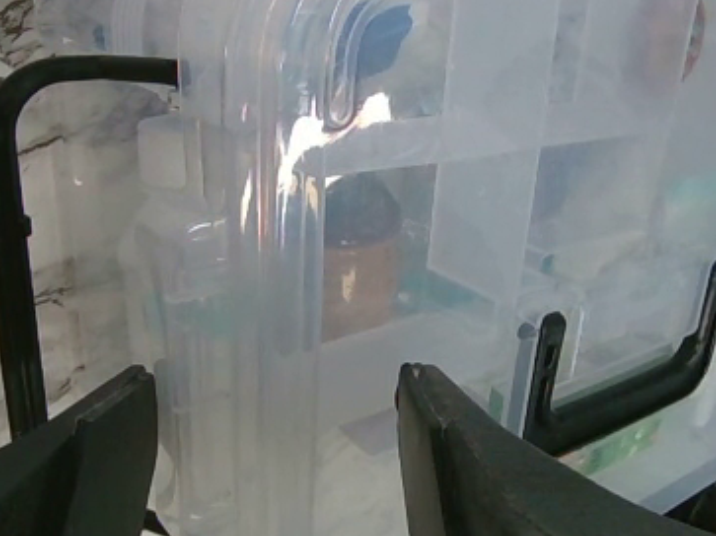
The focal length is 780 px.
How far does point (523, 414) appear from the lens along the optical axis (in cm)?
17.6

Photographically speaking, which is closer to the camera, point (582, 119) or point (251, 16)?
point (251, 16)

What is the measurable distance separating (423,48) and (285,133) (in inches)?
1.07

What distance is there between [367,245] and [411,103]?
24 mm

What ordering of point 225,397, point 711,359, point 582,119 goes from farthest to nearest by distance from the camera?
1. point 711,359
2. point 582,119
3. point 225,397

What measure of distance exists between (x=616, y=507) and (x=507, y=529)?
0.049 ft

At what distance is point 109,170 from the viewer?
236 mm

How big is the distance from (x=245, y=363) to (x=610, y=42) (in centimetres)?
9.3

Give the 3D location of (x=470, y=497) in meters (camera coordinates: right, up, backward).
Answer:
(0.012, -0.025, -0.086)

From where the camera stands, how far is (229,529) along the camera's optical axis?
142 millimetres

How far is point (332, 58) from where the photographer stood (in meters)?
0.112

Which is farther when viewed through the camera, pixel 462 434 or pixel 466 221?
pixel 466 221

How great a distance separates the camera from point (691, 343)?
0.215m

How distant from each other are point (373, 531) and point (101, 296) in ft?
0.437

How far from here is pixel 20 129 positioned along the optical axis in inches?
8.47

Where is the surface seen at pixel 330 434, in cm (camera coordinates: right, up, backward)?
(-0.5, -3.0, -13.9)

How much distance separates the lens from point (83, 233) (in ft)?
0.778

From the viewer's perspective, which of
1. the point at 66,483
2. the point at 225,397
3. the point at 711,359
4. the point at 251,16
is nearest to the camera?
the point at 66,483

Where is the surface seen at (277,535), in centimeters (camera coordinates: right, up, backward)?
(-1.5, -4.9, -13.9)

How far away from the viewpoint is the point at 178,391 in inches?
5.37

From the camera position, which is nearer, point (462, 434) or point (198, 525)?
point (462, 434)

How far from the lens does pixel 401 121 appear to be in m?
0.125

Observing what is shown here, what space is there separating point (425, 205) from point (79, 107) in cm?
13.5
